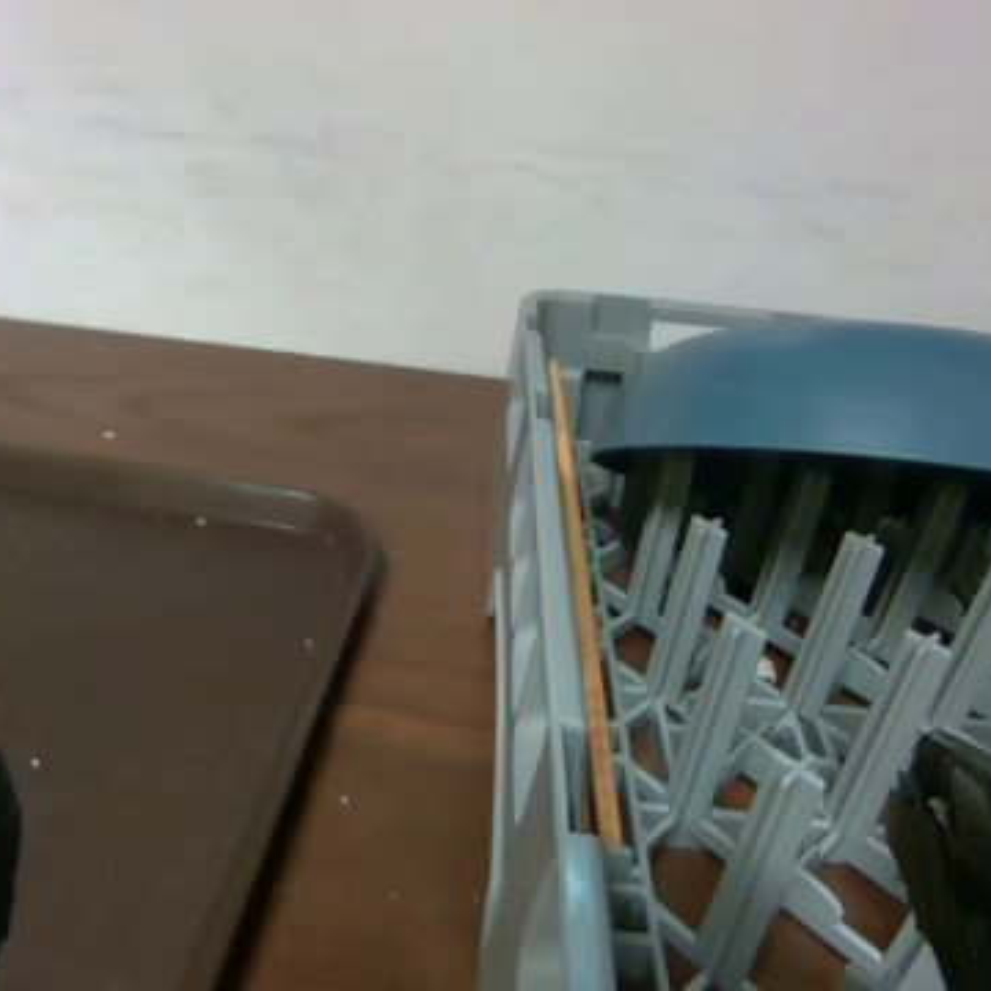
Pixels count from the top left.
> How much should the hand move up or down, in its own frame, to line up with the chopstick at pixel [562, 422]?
down by 4.7 cm
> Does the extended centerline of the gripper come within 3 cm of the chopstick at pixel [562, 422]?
no
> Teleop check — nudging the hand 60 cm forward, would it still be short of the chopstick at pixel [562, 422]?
no
